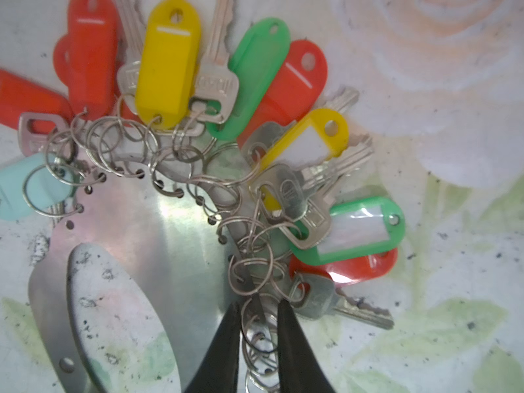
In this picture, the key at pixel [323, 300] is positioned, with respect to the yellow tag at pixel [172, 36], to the right.
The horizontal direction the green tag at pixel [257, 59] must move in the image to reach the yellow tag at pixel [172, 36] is left.
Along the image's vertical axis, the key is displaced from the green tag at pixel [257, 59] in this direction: down.
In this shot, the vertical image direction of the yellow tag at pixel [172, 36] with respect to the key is up.
